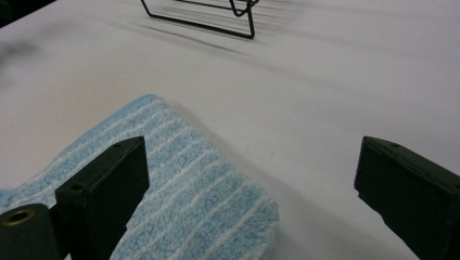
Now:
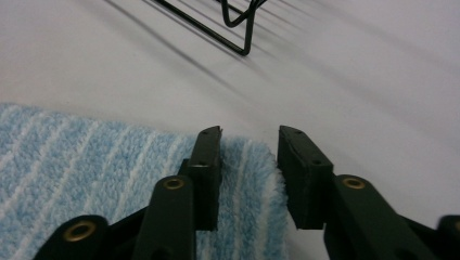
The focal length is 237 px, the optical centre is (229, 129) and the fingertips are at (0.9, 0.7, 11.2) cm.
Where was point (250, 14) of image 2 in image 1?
[247, 8]
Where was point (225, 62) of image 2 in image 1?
[240, 44]
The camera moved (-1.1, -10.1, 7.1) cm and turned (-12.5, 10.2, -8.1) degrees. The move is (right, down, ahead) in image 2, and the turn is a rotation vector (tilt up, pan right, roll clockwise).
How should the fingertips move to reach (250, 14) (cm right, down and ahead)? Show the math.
Same point in image 1: (247, 8)
Lens distortion: small
With the camera's turn undone = (247, 8) rotated by (12.5, -10.2, 8.1) degrees = (228, -64)
Shift in y = -64 - 14 = -78 px
Pixels from centre = -64 - 129 = -193 px
Depth = (focal length · move down - pixels from centre · move ahead) / shift = (237 · (-10.1) - (-193) · 7.1) / (-78) = (-2393.7 - (-1370.3)) / (-78) = -1023.4 / (-78) = 13.1 cm
Right of the camera = (x - centre x) · depth / focal length = (250 - 229) · 13.1 / 237 = 1.2 cm
Down from the camera = (y - centre y) · depth / focal length = (14 - 129) · 13.1 / 237 = -6.4 cm
From the fingertips = (right, down, depth) - fingertips = (1.2, -6.4, 13.1) - (0.9, 0.7, 11.2) = (0.3, -7.1, 1.9) cm
Between the fingers? no
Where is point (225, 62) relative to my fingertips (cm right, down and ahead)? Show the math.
Same point in image 1: (240, 44)
Lens distortion: small
With the camera's turn undone = (240, 44) rotated by (12.5, -10.2, 8.1) degrees = (214, -21)
Shift in y = -21 - 62 = -83 px
Pixels from centre = -21 - 129 = -150 px
Depth = (focal length · move down - pixels from centre · move ahead) / shift = (237 · (-10.1) - (-150) · 7.1) / (-83) = (-2393.7 - (-1065)) / (-83) = -1328.7 / (-83) = 16.0 cm
Right of the camera = (x - centre x) · depth / focal length = (225 - 229) · 16.0 / 237 = -0.3 cm
Down from the camera = (y - centre y) · depth / focal length = (62 - 129) · 16.0 / 237 = -4.5 cm
From the fingertips = (right, down, depth) - fingertips = (-0.3, -4.5, 16.0) - (0.9, 0.7, 11.2) = (-1.2, -5.2, 4.8) cm
Between the fingers? no
